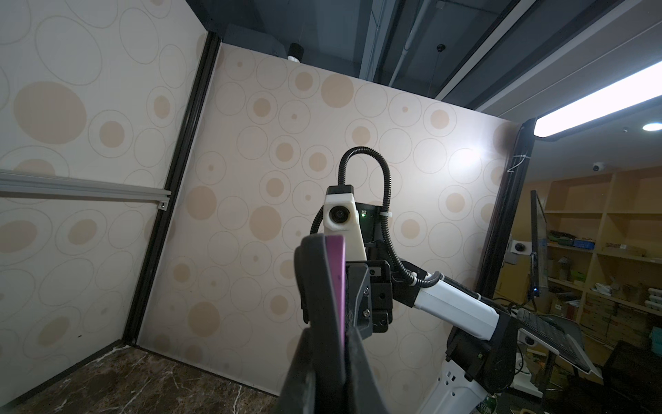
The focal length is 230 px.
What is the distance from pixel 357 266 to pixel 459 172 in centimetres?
63.2

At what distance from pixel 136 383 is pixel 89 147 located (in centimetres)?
53.8

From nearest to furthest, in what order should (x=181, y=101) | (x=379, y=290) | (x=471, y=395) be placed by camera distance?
(x=379, y=290), (x=471, y=395), (x=181, y=101)

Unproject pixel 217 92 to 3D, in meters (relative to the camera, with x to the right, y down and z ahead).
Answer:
(-0.368, -0.355, 0.769)

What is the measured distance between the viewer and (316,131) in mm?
748

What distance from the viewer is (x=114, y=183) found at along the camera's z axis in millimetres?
565

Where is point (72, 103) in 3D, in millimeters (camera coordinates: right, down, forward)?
(-504, -191, 455)

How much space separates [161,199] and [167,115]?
0.777 feet

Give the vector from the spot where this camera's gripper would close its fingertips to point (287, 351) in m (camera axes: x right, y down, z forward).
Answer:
(-0.128, 0.378, 0.644)

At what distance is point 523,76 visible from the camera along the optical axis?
2108 mm

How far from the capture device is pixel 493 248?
2.272 feet

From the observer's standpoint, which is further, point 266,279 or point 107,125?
point 266,279

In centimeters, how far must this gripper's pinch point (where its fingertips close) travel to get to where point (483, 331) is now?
43.5

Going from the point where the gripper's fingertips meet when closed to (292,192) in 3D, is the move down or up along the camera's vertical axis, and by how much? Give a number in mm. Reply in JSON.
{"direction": "up", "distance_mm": 94}

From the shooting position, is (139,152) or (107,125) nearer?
(107,125)

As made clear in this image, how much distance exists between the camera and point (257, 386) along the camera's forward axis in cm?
73.5

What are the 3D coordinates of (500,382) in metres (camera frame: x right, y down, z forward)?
(0.296, 0.280, 0.395)

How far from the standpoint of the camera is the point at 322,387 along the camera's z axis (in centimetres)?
6.7

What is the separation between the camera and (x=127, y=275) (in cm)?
68.8

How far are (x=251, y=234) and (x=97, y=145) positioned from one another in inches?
16.36

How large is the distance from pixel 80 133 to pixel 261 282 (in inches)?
21.54

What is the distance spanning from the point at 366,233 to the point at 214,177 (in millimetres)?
619

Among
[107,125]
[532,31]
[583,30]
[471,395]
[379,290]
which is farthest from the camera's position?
[532,31]

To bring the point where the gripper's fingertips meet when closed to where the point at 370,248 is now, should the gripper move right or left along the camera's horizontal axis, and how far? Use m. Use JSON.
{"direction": "right", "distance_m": 0.062}

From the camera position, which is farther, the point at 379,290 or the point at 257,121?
the point at 257,121

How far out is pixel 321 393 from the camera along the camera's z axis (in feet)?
0.218

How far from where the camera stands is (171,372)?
63.3 cm
